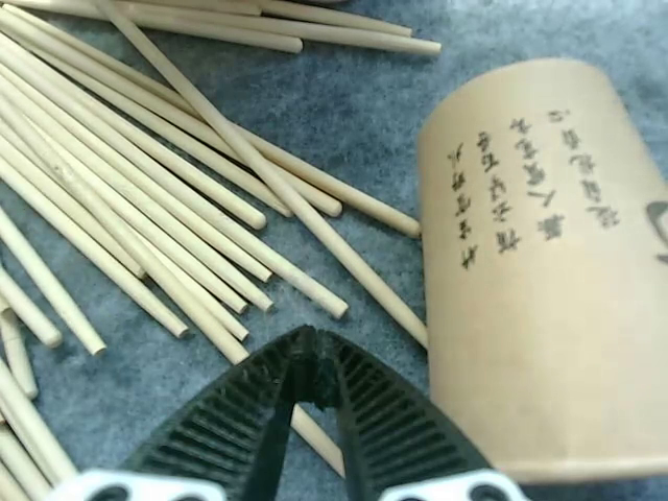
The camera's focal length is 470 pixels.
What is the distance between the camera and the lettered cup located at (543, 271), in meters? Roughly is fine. Its depth is about 0.09m.
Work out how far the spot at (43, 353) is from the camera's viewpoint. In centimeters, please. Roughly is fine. It's about 15cm away.
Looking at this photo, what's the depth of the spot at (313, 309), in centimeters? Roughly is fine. 15cm.
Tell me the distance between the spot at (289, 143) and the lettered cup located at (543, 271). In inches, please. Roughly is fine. About 4in.
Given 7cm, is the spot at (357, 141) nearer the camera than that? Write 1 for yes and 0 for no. 0
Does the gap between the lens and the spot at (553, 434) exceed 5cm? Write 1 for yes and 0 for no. 1
